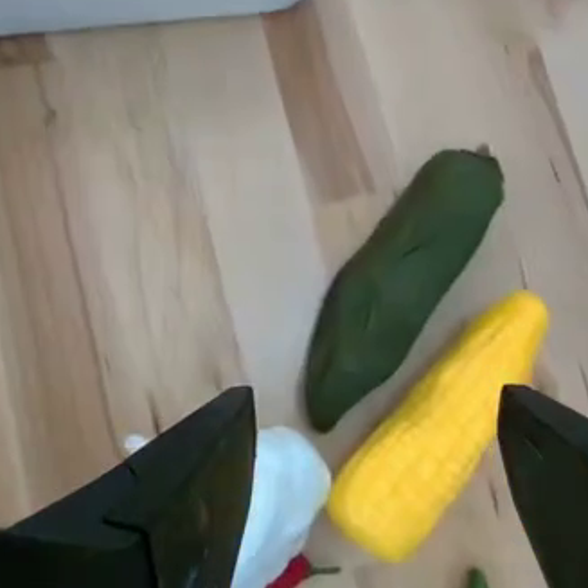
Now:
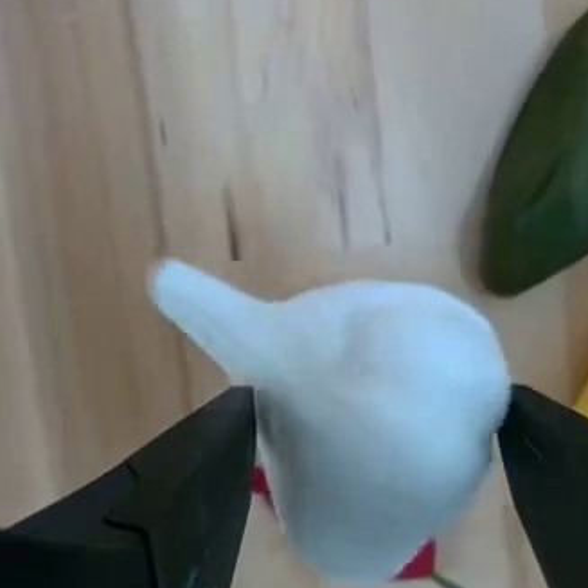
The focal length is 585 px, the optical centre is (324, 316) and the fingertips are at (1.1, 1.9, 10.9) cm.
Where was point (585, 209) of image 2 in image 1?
[351, 374]
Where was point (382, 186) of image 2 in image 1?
[245, 378]
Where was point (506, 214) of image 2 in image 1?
[312, 382]
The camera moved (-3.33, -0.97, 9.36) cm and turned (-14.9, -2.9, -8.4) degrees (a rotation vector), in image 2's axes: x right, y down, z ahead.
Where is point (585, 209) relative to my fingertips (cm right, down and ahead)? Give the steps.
Match in image 1: (351, 374)
Lens distortion: small
With the camera's turn undone = (351, 374) rotated by (14.9, 2.9, 8.4) degrees = (384, 227)
Disparity in x = 384 - 585 = -201 px
Pixels from centre = 384 - 324 = 60 px
Depth = (focal length * move right - pixels from centre * move ahead) / disparity = (585 * (-3.33) - 60 * 9.36) / (-201) = (-1948.05 - 561.6) / (-201) = -2509.65 / (-201) = 12.5 cm
Right of the camera = (x - centre x) * depth / focal length = (585 - 324) * 12.5 / 585 = 5.6 cm
Down from the camera = (y - centre y) * depth / focal length = (209 - 316) * 12.5 / 585 = -2.3 cm
Offset = (right, down, depth) - fingertips = (5.6, -2.3, 12.5) - (1.1, 1.9, 10.9) = (4.5, -4.2, 1.6) cm
Between the fingers? no
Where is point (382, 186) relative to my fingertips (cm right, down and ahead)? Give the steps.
Match in image 1: (245, 378)
Lens distortion: small
With the camera's turn undone = (245, 378) rotated by (14.9, 2.9, 8.4) degrees = (277, 215)
Disparity in x = 277 - 382 = -105 px
Pixels from centre = 277 - 324 = -47 px
Depth = (focal length * move right - pixels from centre * move ahead) / disparity = (585 * (-3.33) - (-47) * 9.36) / (-105) = (-1948.05 - (-439.92)) / (-105) = -1508.13 / (-105) = 14.4 cm
Right of the camera = (x - centre x) * depth / focal length = (382 - 324) * 14.4 / 585 = 1.4 cm
Down from the camera = (y - centre y) * depth / focal length = (186 - 316) * 14.4 / 585 = -3.2 cm
Offset = (right, down, depth) - fingertips = (1.4, -3.2, 14.4) - (1.1, 1.9, 10.9) = (0.3, -5.1, 3.5) cm
Between the fingers? no
